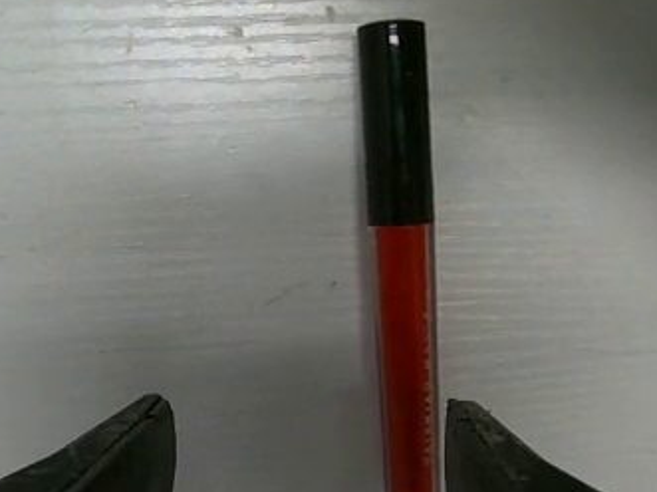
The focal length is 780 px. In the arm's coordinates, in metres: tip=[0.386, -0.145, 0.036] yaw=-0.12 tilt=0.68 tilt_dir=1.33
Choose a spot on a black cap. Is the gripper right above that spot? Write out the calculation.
Black cap: at (392, 58)
Spot straight below the gripper: (300, 381)
Offset right in the image ~ 0.017 m
Offset up in the image ~ 0.068 m
Image right, in the arm's axes = (cos(yaw), sin(yaw)) = (cos(-0.12), sin(-0.12)) = (0.993, -0.120)
Image up, in the arm's axes = (-sin(yaw), cos(yaw)) = (0.120, 0.993)
Move = offset right * image right + offset up * image up = 0.017 * (0.993, -0.120) + 0.068 * (0.120, 0.993) = (0.025, 0.065) m
New position = tip + move = (0.386, -0.145) + (0.025, 0.065) = (0.411, -0.080) m
Distance to move = sqrt(0.025**2 + 0.065**2) = 0.070 m
Lined up (within 0.02 m)? 0.070 >= 0.02, so no
